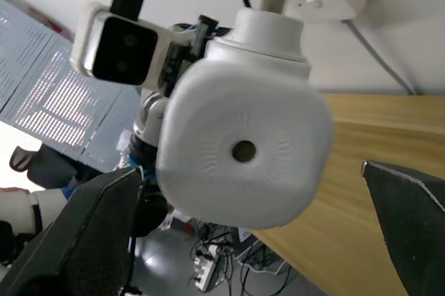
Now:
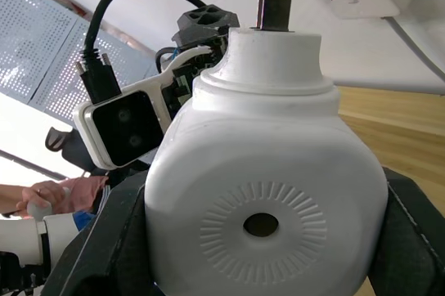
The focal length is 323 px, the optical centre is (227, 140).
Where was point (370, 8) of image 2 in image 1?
[333, 12]
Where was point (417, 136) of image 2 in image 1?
[377, 131]
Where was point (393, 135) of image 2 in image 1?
[357, 131]
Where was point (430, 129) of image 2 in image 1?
[388, 124]
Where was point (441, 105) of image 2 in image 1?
[396, 103]
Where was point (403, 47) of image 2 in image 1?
[362, 52]
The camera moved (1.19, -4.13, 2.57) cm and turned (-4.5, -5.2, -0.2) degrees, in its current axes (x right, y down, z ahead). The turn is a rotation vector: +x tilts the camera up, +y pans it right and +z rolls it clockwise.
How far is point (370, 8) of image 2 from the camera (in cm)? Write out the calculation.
Same point in image 1: (333, 12)
Lens distortion: small
Without the rotation = (333, 12) rotated by (4.5, 5.2, 0.2) degrees = (372, -23)
Disparity in y = -23 − 8 = -31 px
Pixels from centre = -23 − 140 = -163 px
Depth = (focal length × move down − pixels from centre × move ahead) ÷ disparity = (323 × (-4.13) − (-163) × 2.57) ÷ (-31) = (-1333.99 − (-418.91)) ÷ (-31) = -915.08 ÷ (-31) = 29.5 cm
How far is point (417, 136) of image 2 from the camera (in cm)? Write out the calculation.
Same point in image 1: (377, 131)
Lens distortion: small
Without the rotation = (377, 131) rotated by (4.5, 5.2, 0.2) degrees = (415, 105)
Disparity in y = 105 − 136 = -31 px
Pixels from centre = 105 − 140 = -35 px
Depth = (focal length × move down − pixels from centre × move ahead) ÷ disparity = (323 × (-4.13) − (-35) × 2.57) ÷ (-31) = (-1333.99 − (-89.95)) ÷ (-31) = -1244.04 ÷ (-31) = 40.1 cm
